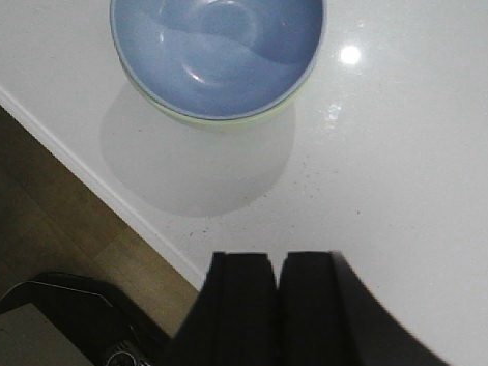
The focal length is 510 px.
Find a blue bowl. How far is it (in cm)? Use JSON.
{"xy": [217, 2], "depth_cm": 37.3}
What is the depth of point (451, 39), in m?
0.407
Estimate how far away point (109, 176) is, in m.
0.359
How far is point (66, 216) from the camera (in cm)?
106.8
